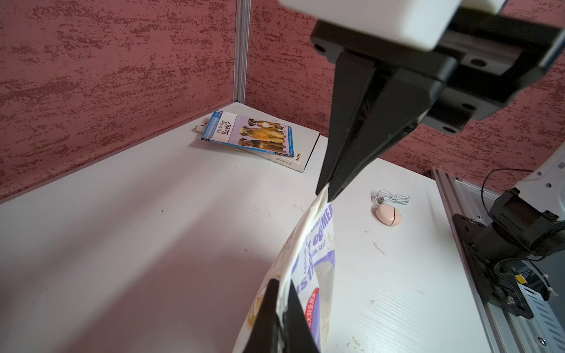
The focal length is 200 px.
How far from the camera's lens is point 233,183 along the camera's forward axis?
41.9 cm

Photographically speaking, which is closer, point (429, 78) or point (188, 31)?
point (429, 78)

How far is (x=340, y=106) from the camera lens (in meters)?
0.112

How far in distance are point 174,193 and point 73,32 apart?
0.289 m

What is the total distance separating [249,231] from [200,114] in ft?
1.550

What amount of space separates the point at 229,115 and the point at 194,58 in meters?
0.177

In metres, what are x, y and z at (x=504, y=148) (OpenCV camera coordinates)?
(0.621, -0.070, 0.548)

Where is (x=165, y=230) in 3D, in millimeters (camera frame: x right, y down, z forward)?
(-181, 81, 311)

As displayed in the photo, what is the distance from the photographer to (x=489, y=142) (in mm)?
556

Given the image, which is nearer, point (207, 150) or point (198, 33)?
point (207, 150)

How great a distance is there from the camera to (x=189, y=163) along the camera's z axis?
437mm

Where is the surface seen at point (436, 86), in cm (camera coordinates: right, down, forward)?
(6.9, -3.7, 8.8)

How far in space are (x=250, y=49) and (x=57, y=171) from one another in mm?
616

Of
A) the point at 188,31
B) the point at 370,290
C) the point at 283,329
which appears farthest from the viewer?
the point at 188,31

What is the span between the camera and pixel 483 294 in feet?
1.082

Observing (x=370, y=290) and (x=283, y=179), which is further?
(x=283, y=179)

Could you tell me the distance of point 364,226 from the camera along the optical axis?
1.304 feet

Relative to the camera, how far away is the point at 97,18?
340 millimetres

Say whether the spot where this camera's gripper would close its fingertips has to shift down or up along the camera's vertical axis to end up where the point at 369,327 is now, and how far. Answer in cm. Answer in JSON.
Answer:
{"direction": "down", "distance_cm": 14.0}

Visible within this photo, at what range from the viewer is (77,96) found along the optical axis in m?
0.355

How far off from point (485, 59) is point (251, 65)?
29.82 inches

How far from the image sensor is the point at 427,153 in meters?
0.631

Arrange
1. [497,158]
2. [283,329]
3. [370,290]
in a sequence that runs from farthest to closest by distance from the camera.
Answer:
[497,158]
[370,290]
[283,329]

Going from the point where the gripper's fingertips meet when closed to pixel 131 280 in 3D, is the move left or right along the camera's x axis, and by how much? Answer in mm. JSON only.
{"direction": "left", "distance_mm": 189}

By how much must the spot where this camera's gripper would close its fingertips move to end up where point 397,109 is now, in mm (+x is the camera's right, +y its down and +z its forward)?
(57, -81, 2)

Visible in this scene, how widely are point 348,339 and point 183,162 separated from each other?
0.417 m

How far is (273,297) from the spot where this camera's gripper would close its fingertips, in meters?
0.017
